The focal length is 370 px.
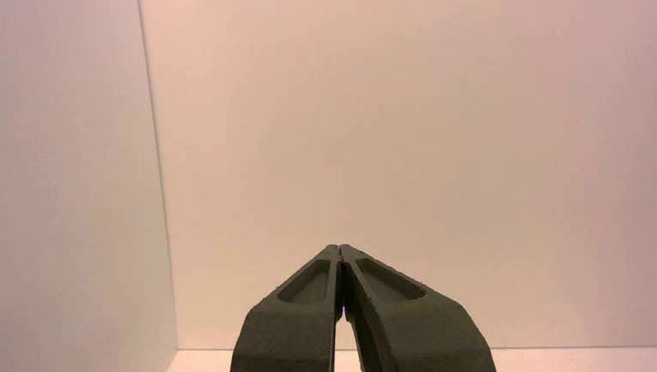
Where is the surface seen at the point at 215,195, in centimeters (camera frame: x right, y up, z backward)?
(-17.7, -1.5, -57.8)

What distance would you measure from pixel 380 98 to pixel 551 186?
0.987 ft

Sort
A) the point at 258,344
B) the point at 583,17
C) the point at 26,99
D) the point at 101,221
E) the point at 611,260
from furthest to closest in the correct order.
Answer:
1. the point at 611,260
2. the point at 583,17
3. the point at 101,221
4. the point at 26,99
5. the point at 258,344

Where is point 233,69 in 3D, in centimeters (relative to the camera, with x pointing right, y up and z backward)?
(-13.7, 16.8, -53.1)

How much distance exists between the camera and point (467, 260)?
2.005 feet

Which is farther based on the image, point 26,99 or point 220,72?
point 220,72

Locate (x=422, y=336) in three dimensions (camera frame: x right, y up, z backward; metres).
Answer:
(0.015, -0.024, -0.060)

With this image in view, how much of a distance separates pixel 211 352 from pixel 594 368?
649mm

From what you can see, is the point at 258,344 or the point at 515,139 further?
the point at 515,139

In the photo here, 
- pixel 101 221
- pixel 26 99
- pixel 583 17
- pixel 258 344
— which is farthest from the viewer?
pixel 583 17

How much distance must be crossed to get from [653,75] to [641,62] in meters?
0.03

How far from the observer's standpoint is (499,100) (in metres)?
0.55

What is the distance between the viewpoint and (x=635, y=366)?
625 mm

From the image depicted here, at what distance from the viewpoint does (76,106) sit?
0.39m

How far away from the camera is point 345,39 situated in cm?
52.2

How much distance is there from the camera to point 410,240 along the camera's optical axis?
0.60 meters

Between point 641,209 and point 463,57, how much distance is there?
0.38 metres

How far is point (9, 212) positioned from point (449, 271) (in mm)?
578

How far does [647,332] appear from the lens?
64.9 centimetres

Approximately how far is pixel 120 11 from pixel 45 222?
0.29m

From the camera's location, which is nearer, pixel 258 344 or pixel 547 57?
pixel 258 344

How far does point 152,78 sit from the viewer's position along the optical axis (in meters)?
0.53

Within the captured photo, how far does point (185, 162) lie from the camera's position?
564 mm
